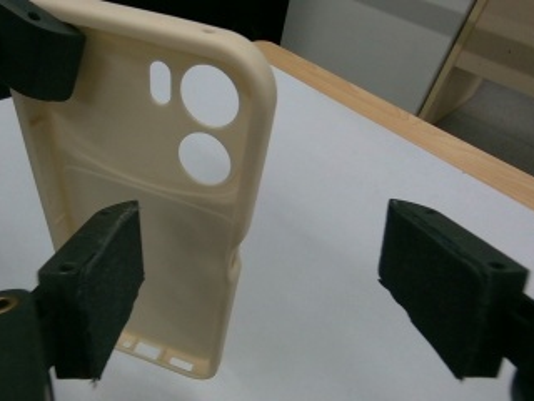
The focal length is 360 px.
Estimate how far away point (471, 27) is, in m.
1.196
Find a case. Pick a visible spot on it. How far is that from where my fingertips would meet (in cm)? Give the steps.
Where the fingertips would meet: at (259, 221), depth ≈ 11.2 cm
Case: at (154, 137), depth ≈ 11.6 cm
Forward = object depth - fingertip depth = 11.6 - 11.2 = 0.4 cm
Right of the fingertips ≈ -3.3 cm
Down from the fingertips ≈ -2.6 cm
Straight-line distance = sqrt(forward^2 + right^2 + down^2) = sqrt(0.4^2 + (-3.3)^2 + (-2.6)^2) = 4.2 cm
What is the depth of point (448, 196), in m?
0.360
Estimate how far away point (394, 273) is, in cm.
9.2
